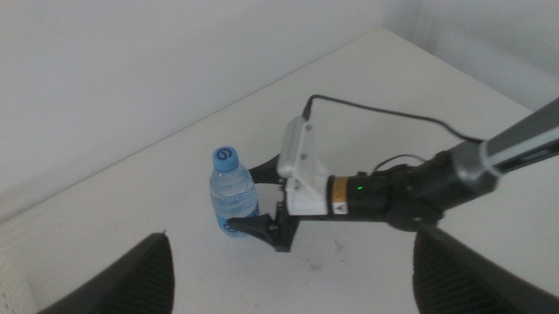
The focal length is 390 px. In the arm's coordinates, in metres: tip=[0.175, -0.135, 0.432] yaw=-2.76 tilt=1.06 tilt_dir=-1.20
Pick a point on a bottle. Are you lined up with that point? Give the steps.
Bottle: at (232, 194)
Spot straight below the gripper: below the image
Gap right in the image ≈ -0.066 m
Gap up in the image ≈ 0.246 m
Image right, in the arm's axes = (cos(yaw), sin(yaw)) = (cos(-2.76), sin(-2.76)) = (-0.928, -0.372)
Image up, in the arm's axes = (-sin(yaw), cos(yaw)) = (0.372, -0.928)
Move = gap right × image right + gap up × image up = -0.066 × (-0.928, -0.372) + 0.246 × (0.372, -0.928) = (0.153, -0.204) m
Target = tip + move = (0.175, -0.135) + (0.153, -0.204) = (0.328, -0.339) m
Length of the move = √(0.153² + (-0.204)²) = 0.255 m
Lined up (within 0.02 m)? 0.255 ≥ 0.02, so no
